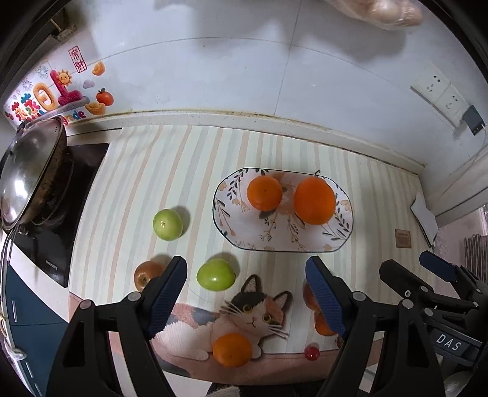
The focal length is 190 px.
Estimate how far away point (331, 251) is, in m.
0.314
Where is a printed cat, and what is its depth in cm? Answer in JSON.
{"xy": [244, 318], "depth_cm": 29.0}
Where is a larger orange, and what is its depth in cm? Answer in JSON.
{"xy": [315, 202], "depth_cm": 28.8}
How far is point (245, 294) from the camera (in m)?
0.307
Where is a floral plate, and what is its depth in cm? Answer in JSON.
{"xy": [274, 238], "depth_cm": 33.6}
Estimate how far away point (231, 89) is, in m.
0.337
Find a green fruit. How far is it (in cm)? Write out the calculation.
Position in the image: (167, 224)
Edges: (161, 209), (174, 240)
Size in the image = sqrt((174 - 161)**2 + (240 - 209)**2) = 34 px
True size ~ 5.6 cm
Distance from the camera = focal length * true size / size in the image = 190 * 5.6 / 34 = 31.3 cm
